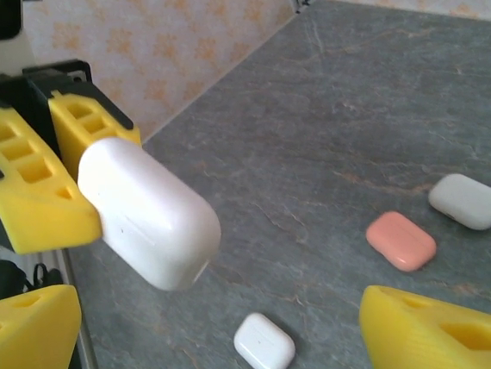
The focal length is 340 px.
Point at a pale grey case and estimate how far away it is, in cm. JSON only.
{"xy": [462, 201], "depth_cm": 32.2}
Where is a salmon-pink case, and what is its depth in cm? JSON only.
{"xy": [401, 240], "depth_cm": 32.5}
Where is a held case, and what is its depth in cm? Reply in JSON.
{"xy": [149, 212], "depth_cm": 11.1}
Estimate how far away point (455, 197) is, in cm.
32.7
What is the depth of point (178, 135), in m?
0.641
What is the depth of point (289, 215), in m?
0.423
